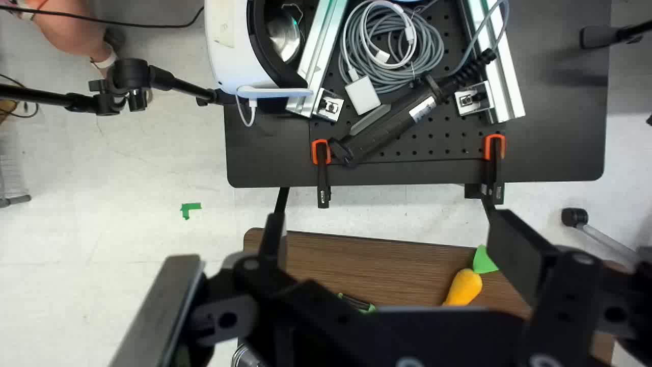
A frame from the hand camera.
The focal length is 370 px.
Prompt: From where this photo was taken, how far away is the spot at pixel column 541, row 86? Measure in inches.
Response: 23.4 in

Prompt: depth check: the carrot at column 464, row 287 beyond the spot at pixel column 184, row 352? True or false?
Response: true

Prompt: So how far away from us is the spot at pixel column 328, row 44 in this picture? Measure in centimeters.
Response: 56.4 cm

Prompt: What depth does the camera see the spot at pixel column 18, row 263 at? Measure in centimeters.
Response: 147.3 cm

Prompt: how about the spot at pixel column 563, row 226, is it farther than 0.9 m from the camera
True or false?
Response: true

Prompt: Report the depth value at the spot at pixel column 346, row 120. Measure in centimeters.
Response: 60.9 cm

